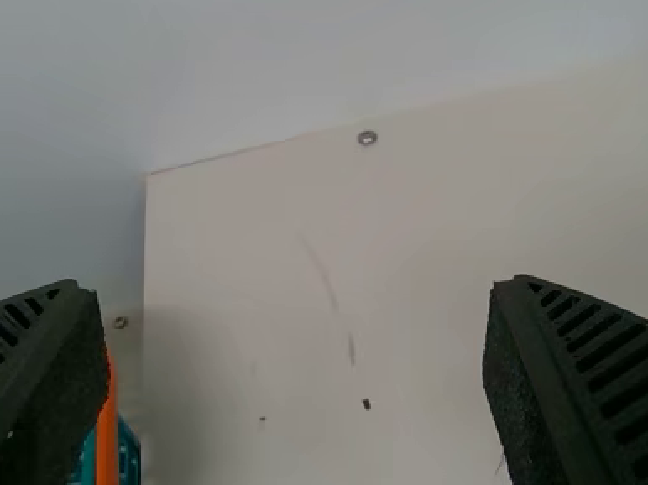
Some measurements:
Question: What's the distance from my viewpoint to pixel x=635, y=101?
Answer: I'd say 45.8 centimeters.

Question: What's the camera's distance to pixel x=62, y=267?
Answer: Close to 56.4 centimeters.

Question: What is the depth value of pixel x=239, y=447?
Answer: It's about 36.0 centimeters away.

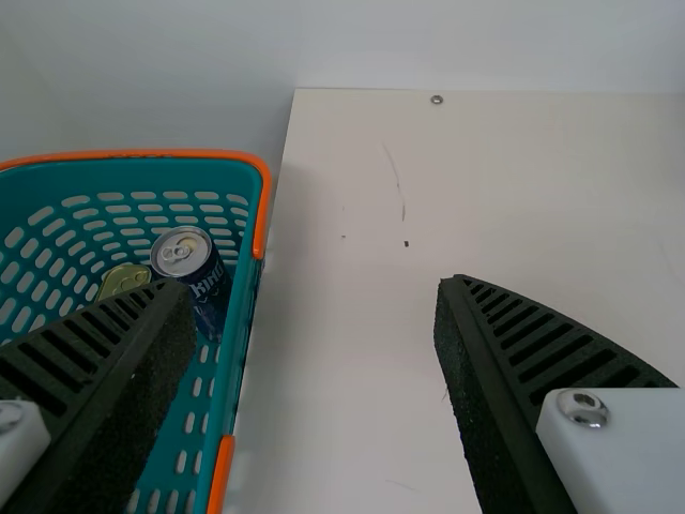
Question: What's the distance from my viewpoint to pixel x=197, y=216?
Answer: I'd say 45.4 centimeters.

Question: What's the camera's distance to the slotted basket at x=240, y=327?
Answer: Close to 28.5 centimeters.

Question: What is the depth value of pixel x=216, y=359?
Answer: It's about 47.4 centimeters away.

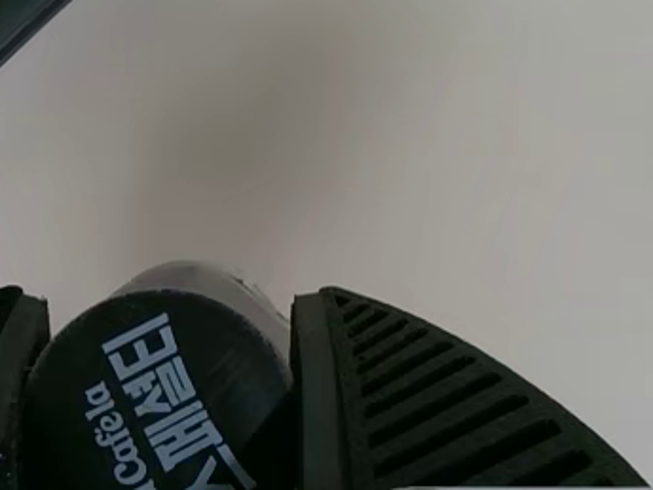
Question: What's the distance from my viewpoint to pixel x=188, y=46?
Answer: I'd say 34.1 centimeters.

Question: What's the camera's distance to the coffee bottle at x=160, y=437?
Answer: Close to 9.6 centimeters.

Question: What is the depth value of pixel x=316, y=99?
Answer: It's about 33.4 centimeters away.

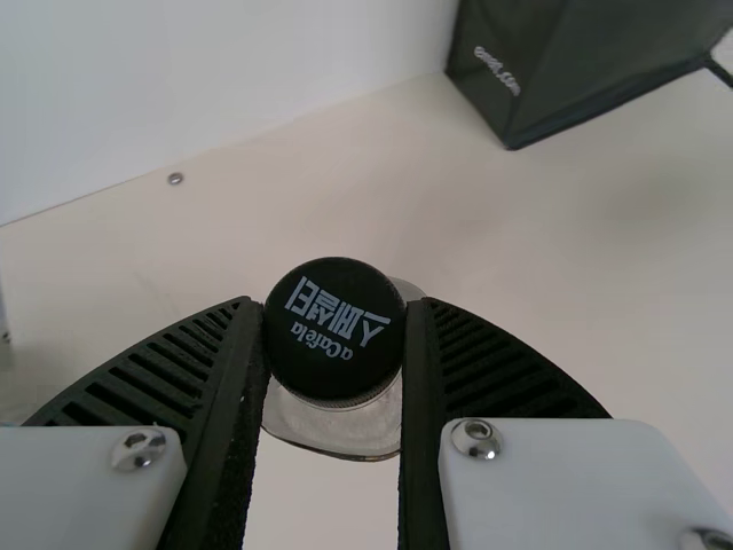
Question: What's the distance from my viewpoint to the cap at x=335, y=344?
Answer: I'd say 11.4 centimeters.

Question: What's the camera's distance to pixel x=580, y=301?
Answer: Close to 38.9 centimeters.

Question: What is the depth value of pixel x=323, y=162?
Answer: It's about 45.0 centimeters away.

